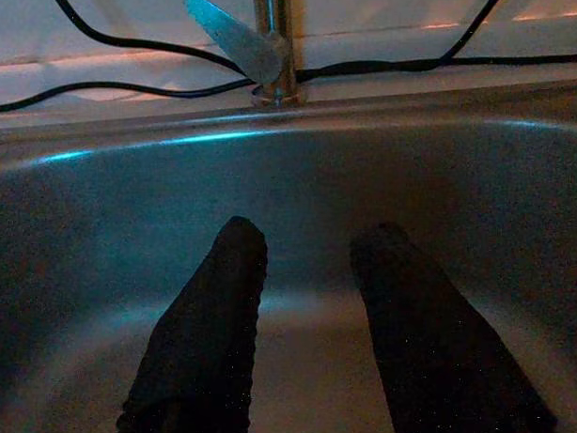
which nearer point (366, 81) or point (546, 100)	Point (546, 100)
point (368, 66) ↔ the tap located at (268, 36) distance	11.0cm
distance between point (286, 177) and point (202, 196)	6.6cm
